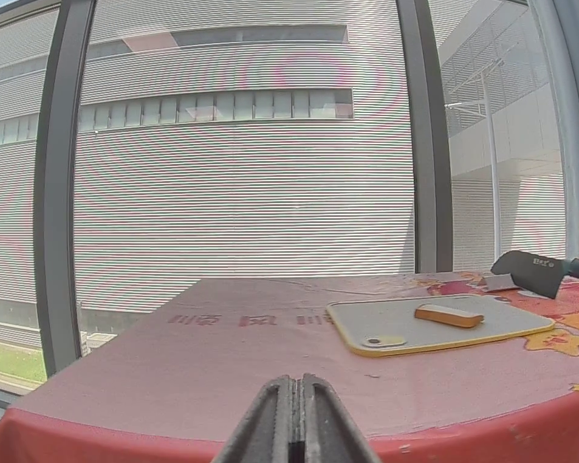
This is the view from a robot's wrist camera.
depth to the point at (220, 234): 116.5 cm
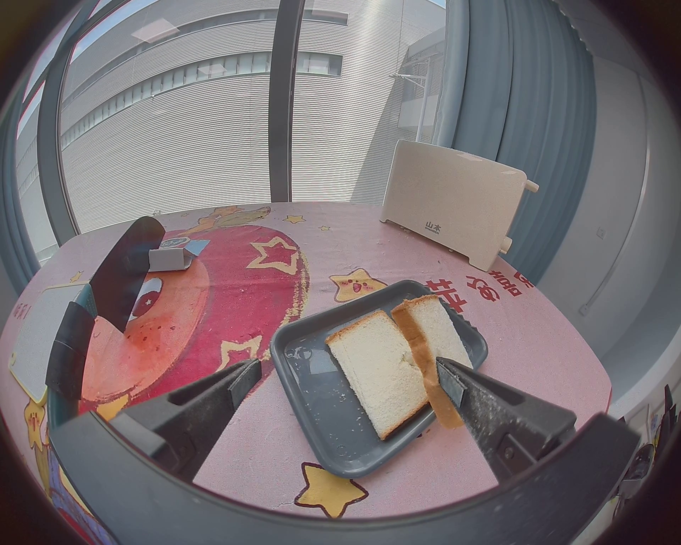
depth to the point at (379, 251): 26.4 cm
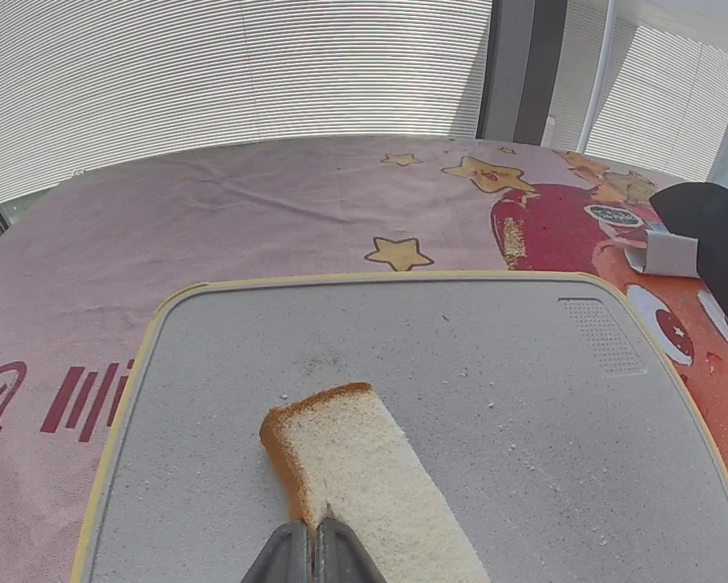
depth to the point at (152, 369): 12.9 cm
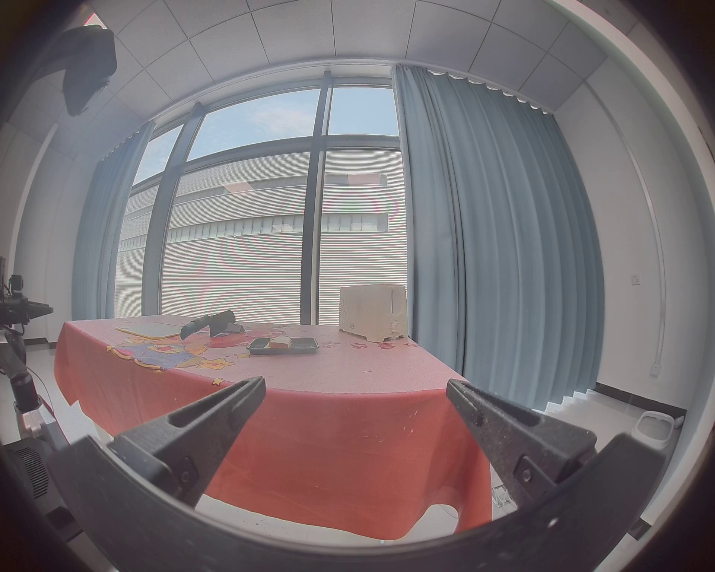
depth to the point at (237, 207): 123.4 cm
